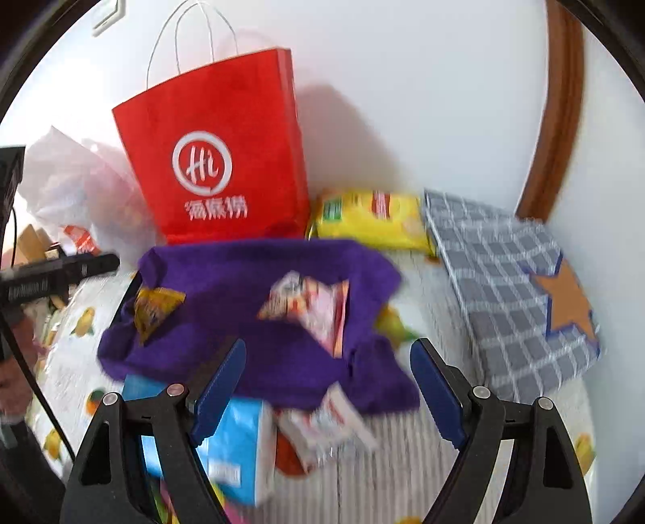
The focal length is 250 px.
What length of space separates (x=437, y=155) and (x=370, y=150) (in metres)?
0.119

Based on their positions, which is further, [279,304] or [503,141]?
[503,141]

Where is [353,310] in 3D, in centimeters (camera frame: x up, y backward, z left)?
(-3.7, -25.3, -2.6)

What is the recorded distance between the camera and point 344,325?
0.815 feet

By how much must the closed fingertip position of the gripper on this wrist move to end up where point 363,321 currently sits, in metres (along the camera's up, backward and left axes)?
(-0.009, -0.106, -0.033)

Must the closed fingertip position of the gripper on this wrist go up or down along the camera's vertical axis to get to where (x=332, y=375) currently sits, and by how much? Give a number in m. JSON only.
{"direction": "down", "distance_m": 0.062}

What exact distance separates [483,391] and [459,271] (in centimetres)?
22.0

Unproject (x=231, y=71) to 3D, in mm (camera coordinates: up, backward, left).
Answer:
(193, -164, 92)

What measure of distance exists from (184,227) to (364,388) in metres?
0.318

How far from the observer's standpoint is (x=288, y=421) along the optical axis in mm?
182

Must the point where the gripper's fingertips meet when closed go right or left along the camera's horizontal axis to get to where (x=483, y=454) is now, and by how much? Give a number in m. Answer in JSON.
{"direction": "right", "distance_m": 0.040}

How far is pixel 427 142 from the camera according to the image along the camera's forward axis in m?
0.341

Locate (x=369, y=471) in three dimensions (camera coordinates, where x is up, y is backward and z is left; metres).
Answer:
(-0.177, -0.168, -0.038)

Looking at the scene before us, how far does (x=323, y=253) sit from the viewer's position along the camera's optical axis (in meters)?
0.323

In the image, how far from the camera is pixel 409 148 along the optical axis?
0.353 m

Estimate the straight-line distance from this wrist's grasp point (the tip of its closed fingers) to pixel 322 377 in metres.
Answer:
0.119

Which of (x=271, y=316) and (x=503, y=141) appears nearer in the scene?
(x=271, y=316)

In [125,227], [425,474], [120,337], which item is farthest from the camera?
[125,227]

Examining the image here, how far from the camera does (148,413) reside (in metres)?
0.055

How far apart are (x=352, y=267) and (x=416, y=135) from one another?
0.804 feet

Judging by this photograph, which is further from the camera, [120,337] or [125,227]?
[125,227]

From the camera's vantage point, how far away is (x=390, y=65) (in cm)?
25.5

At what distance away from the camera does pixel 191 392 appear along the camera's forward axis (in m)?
0.066

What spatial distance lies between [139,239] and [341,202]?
33.3cm

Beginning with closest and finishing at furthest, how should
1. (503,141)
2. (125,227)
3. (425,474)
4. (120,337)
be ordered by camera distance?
(425,474) → (120,337) → (125,227) → (503,141)

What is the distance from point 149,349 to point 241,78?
12.89 inches

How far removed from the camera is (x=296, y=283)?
247mm
